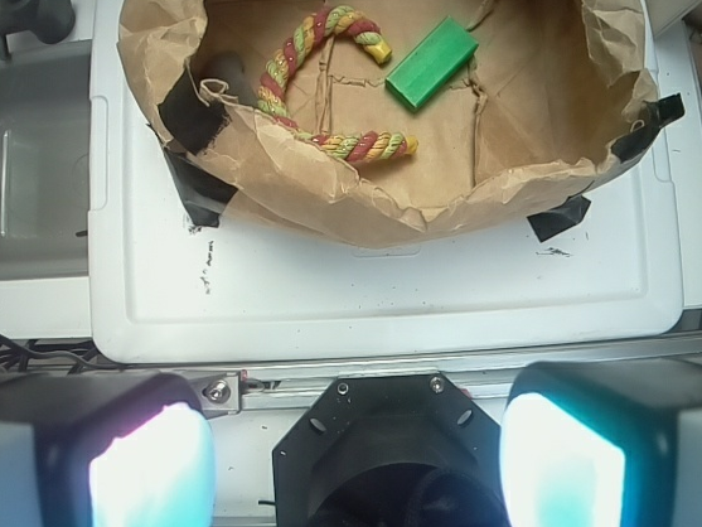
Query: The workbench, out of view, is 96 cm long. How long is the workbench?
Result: 96 cm
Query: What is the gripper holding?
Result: The gripper isn't holding anything.
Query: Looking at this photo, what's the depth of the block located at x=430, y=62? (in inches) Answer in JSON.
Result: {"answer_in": 10.6}
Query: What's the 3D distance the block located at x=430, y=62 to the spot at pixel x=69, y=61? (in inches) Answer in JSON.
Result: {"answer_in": 10.5}
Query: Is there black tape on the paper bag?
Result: Yes, there is black tape on the paper bag.
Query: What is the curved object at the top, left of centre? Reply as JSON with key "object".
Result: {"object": "rope"}
